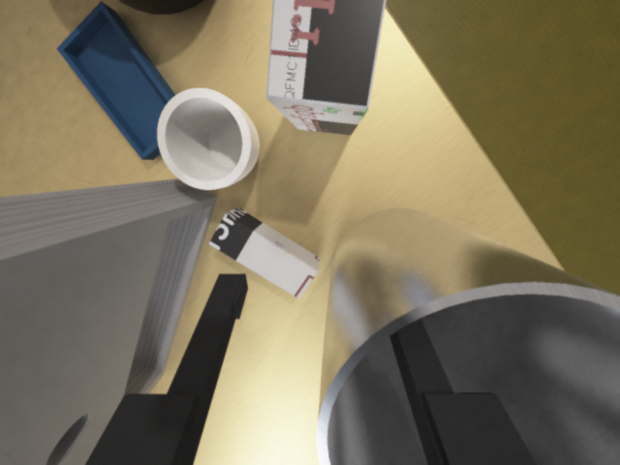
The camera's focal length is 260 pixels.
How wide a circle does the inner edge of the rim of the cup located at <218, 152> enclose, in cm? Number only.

4.1

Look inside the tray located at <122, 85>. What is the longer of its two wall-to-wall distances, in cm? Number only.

7.2

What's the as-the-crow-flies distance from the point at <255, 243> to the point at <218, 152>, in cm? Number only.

6.6

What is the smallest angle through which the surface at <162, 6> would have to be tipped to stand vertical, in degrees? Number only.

0

